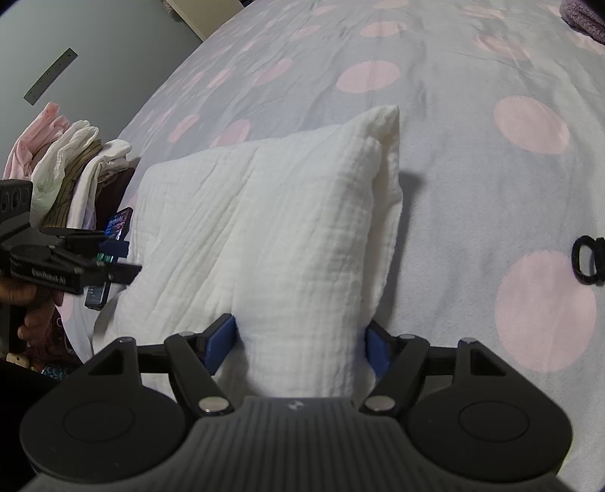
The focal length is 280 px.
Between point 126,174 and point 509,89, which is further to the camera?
point 126,174

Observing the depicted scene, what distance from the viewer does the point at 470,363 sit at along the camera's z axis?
6.9cm

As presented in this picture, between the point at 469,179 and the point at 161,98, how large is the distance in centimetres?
84.9

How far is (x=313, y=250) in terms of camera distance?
100mm

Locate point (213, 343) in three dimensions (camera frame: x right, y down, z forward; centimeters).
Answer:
(-3.2, 3.2, 9.4)

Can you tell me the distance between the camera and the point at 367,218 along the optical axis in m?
0.11

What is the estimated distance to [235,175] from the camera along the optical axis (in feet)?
0.51

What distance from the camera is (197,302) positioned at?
0.13 metres

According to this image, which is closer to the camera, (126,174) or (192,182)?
(192,182)

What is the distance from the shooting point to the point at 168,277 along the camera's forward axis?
5.69 inches

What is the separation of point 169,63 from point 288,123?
2.10 m

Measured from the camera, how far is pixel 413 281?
15.6 centimetres

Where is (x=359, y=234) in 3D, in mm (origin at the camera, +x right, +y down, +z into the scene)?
(22, -8, 105)

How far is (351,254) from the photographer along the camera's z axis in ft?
0.34

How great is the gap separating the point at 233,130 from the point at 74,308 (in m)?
0.41

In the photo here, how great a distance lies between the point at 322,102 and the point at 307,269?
0.24 meters

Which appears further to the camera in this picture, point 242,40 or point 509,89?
point 242,40

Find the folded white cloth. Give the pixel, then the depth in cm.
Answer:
(287,242), 10.6 cm
